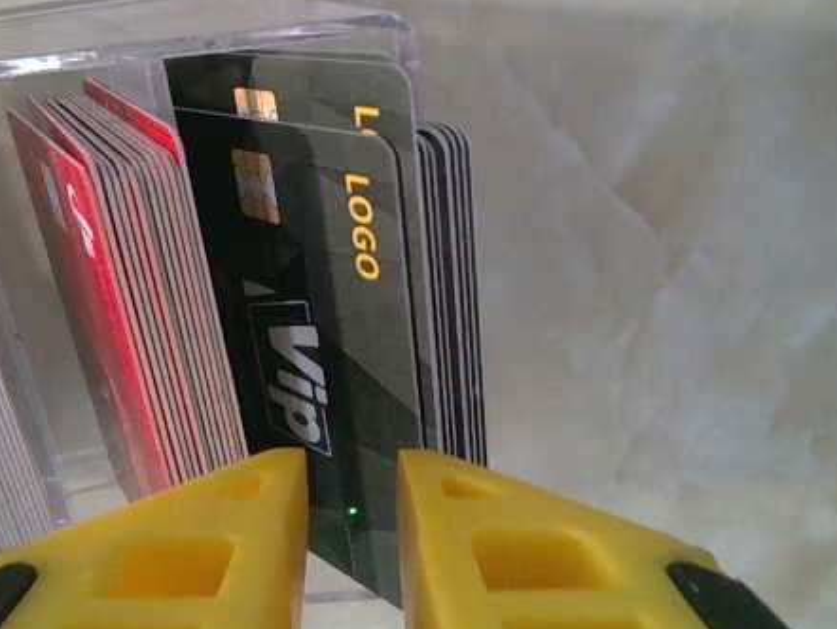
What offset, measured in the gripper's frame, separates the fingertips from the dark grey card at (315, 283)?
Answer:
0.6 centimeters left, then 1.7 centimeters up, then 2.1 centimeters forward.
